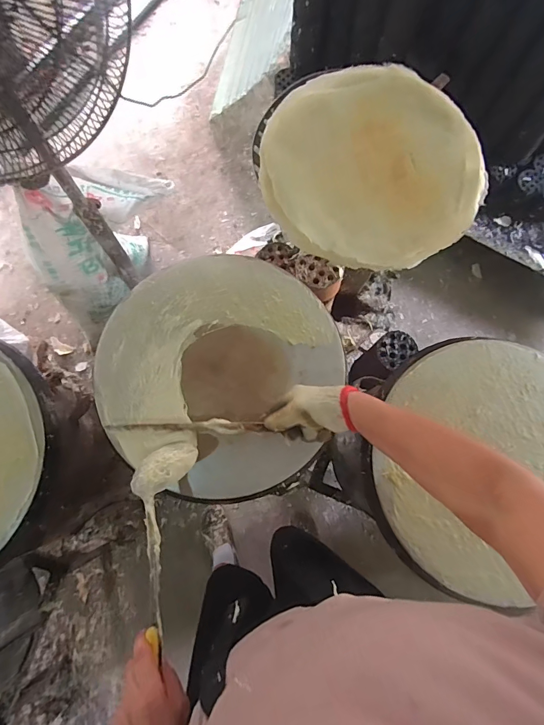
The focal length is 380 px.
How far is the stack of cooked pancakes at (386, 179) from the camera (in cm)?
67.0
